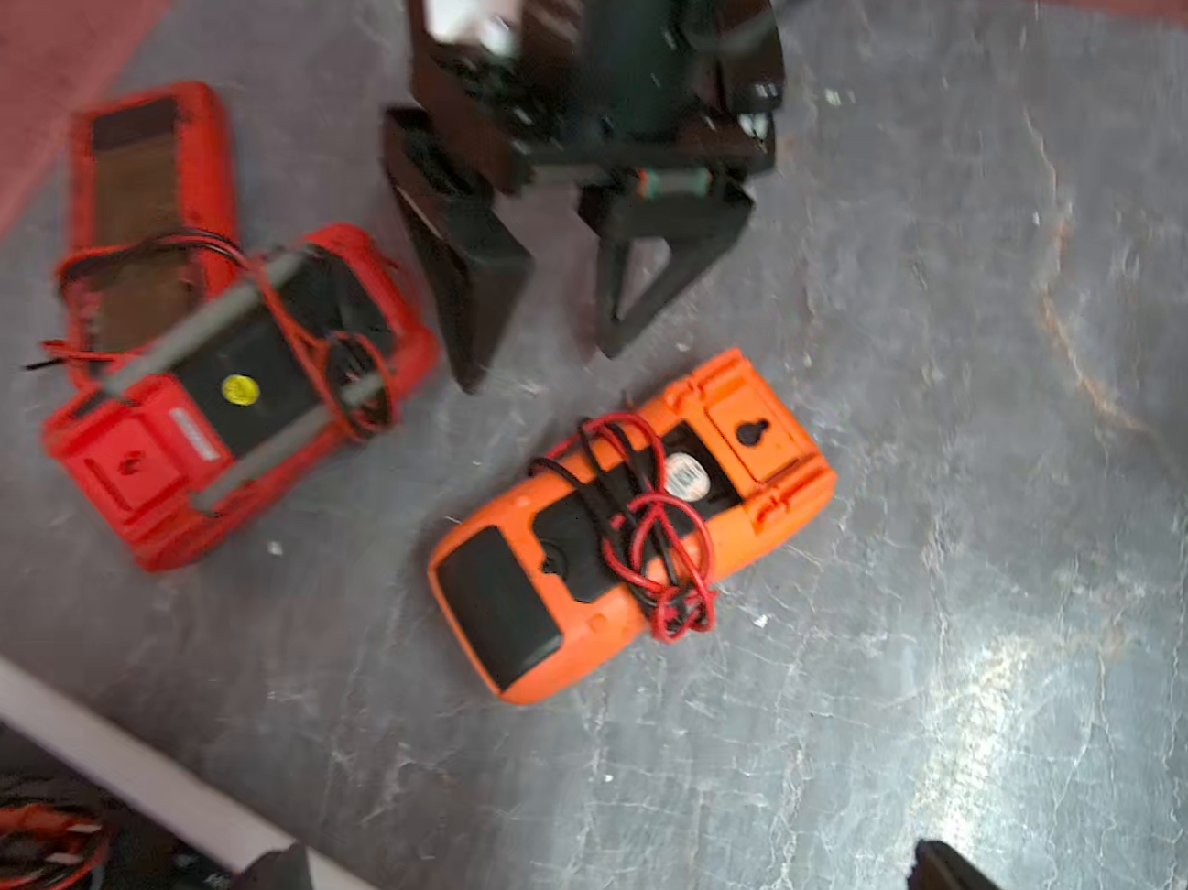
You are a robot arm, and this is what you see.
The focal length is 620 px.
**Question:** Horizontally speaking, is the orange multimeter located at <681, 487> between the yellow sticker located at <241, 391> and the left edge of the image?
**Answer:** no

**Question:** Which direction, as seen by the camera, would carry the yellow sticker located at <241, 391> away from the orange multimeter located at <681, 487> rather than toward it: right or left?
**Answer:** left

